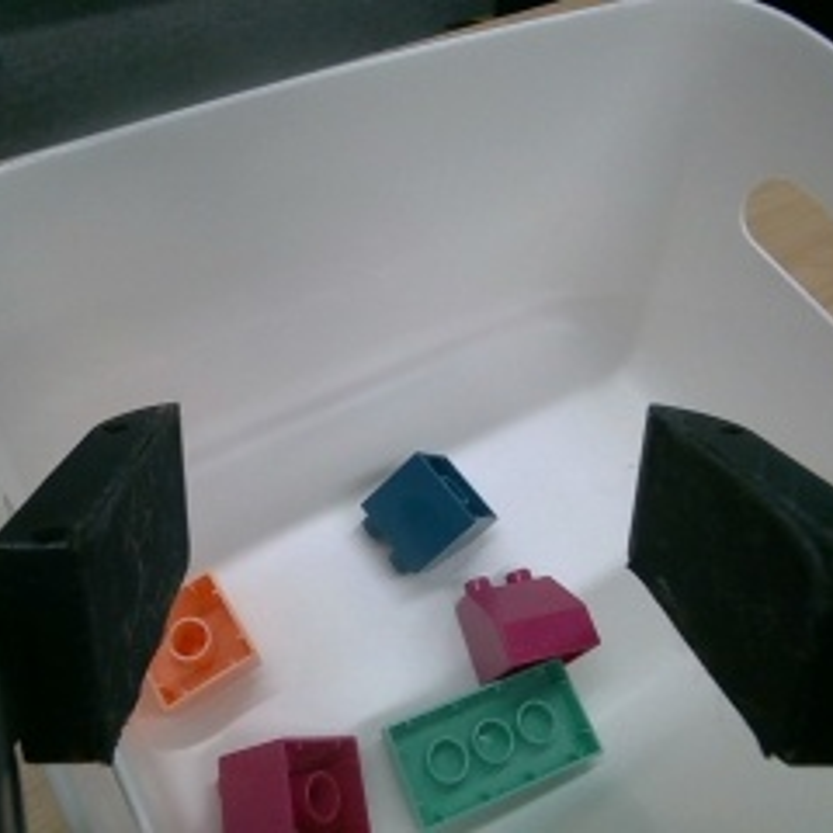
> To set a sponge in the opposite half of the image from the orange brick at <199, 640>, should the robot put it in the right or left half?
right
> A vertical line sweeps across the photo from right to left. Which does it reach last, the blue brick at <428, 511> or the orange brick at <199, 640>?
the orange brick
